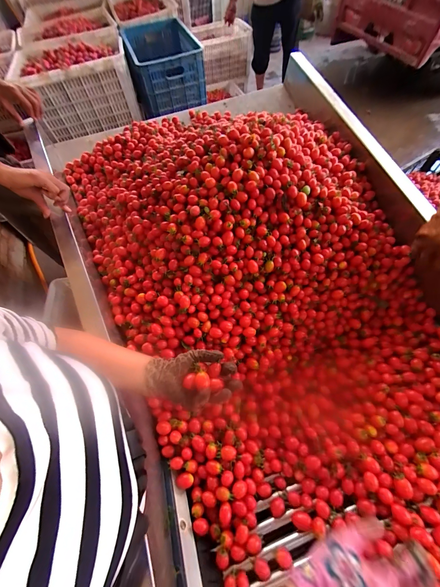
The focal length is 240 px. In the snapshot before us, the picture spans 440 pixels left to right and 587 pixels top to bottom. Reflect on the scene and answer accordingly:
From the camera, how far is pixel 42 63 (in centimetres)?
109.8

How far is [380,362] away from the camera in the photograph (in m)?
0.58

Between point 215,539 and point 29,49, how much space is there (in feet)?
6.59

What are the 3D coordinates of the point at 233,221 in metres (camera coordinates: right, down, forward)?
(0.034, -0.180, 0.594)

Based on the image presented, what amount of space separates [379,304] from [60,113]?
160.3 cm

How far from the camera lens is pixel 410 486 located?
1.396ft

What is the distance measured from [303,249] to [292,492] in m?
0.53

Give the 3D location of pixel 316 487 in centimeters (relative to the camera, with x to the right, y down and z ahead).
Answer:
(18.5, 37.0, 45.8)

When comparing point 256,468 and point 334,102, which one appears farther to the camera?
point 334,102

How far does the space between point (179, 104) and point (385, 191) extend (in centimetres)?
112.8

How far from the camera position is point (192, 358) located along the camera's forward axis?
42.9 centimetres

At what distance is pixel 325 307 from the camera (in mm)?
641

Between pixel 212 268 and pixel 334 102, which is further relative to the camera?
pixel 334 102

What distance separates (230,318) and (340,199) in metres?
0.41

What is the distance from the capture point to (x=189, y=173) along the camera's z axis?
0.62 metres

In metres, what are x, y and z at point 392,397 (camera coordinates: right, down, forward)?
(0.383, 0.232, 0.533)

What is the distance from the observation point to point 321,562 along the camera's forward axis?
29.3 cm

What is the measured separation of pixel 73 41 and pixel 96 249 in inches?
47.70

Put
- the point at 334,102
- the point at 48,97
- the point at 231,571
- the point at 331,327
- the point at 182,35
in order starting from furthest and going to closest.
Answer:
the point at 182,35 > the point at 48,97 > the point at 334,102 > the point at 331,327 > the point at 231,571

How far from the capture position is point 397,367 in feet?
1.86

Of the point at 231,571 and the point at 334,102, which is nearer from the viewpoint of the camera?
the point at 231,571

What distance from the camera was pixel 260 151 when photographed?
0.60 metres

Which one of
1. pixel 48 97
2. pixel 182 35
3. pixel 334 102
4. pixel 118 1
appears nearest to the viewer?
pixel 334 102
